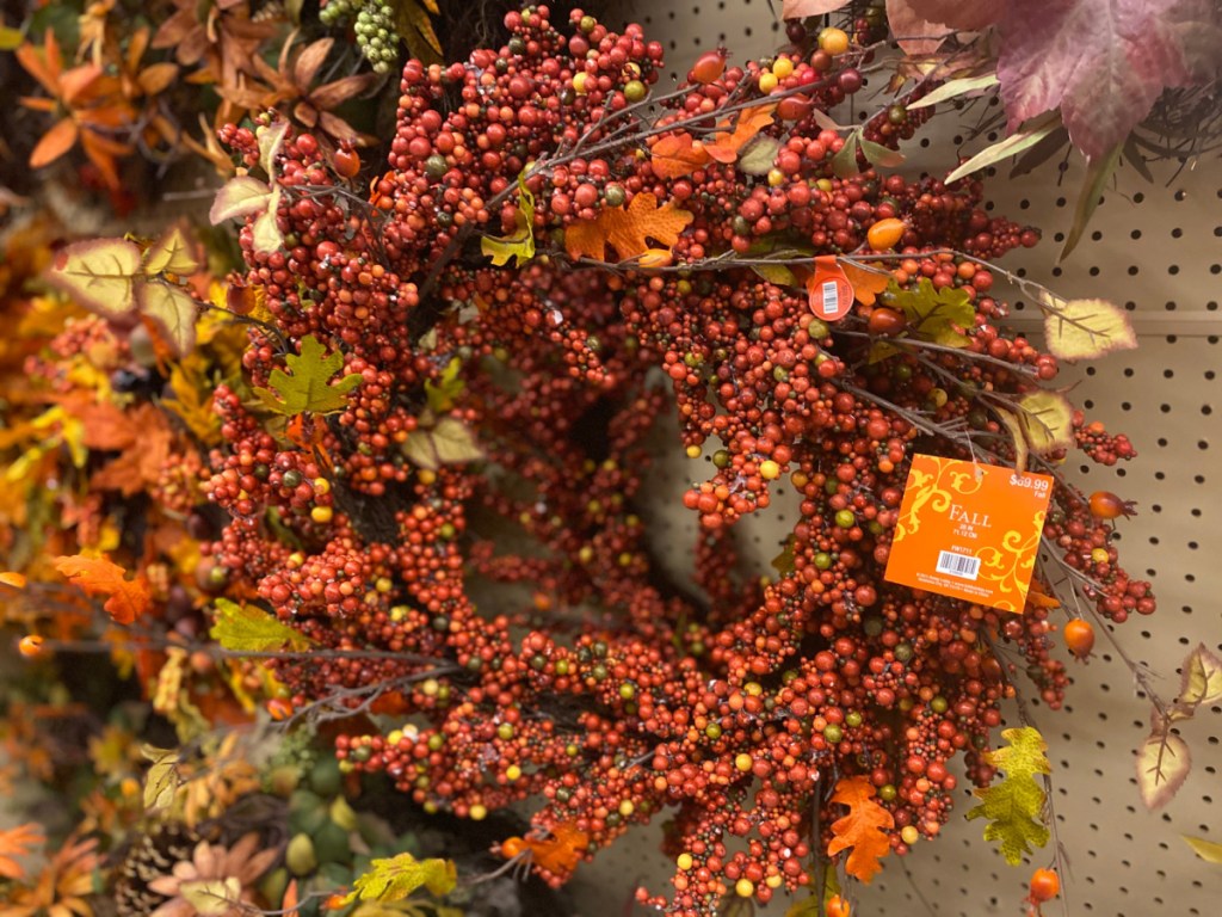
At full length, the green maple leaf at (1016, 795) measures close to 6.5 cm.
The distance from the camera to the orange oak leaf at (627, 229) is 51.0 cm.
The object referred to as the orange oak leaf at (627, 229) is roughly 6.4 cm long.
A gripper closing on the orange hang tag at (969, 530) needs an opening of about 6.9 cm.
